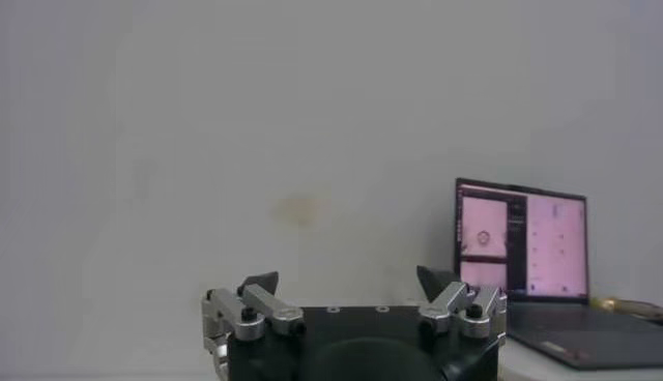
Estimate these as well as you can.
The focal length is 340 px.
Of the surface at x=391, y=61 and the surface at x=554, y=27, the one sitting further away is the surface at x=554, y=27.
As the crow flies, the surface at x=356, y=288 to the surface at x=95, y=115 is 57.7cm.
The scene depth at the surface at x=95, y=115 is 60.3cm.
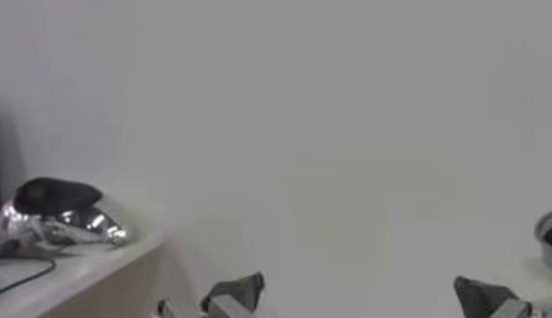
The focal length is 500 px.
Of the surface at x=498, y=97 and the surface at x=74, y=53, the one sitting further away is the surface at x=74, y=53.
As the crow flies, the surface at x=383, y=42 to the surface at x=239, y=134 is 26.4cm.
The scene depth at the surface at x=383, y=42 is 72.8cm.
